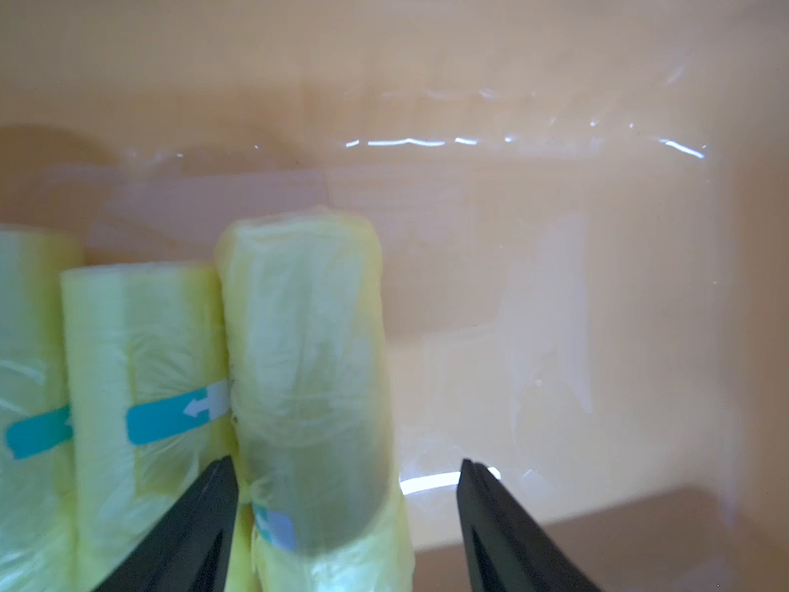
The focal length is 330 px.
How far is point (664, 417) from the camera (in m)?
0.16
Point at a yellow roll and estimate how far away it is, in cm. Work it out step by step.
Position in the image: (299, 265)
Opposite edges: (294, 215), (330, 550)
Apparent size = √((330 - 294)² + (550 - 215)²) = 337 px
True size ≈ 8.6 cm
Distance = focal length × true size / apparent size = 330 × 8.6 / 337 = 8.4 cm
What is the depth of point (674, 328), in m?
0.16
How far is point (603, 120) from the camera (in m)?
0.14
